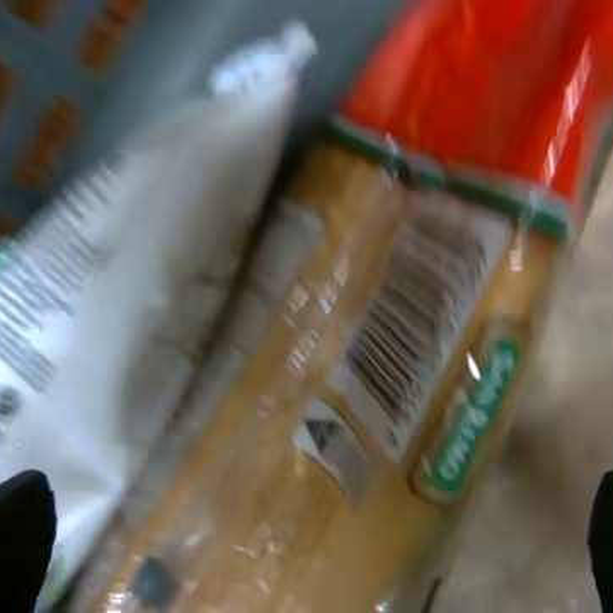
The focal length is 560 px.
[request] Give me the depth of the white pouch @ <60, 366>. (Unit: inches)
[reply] Roughly 4.8 inches
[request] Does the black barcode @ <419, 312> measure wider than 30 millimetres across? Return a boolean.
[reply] False
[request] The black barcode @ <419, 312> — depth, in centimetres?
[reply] Roughly 10.6 centimetres
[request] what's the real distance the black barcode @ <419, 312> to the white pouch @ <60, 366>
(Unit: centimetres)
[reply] Roughly 8.0 centimetres
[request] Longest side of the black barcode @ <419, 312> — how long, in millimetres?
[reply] Roughly 37 millimetres
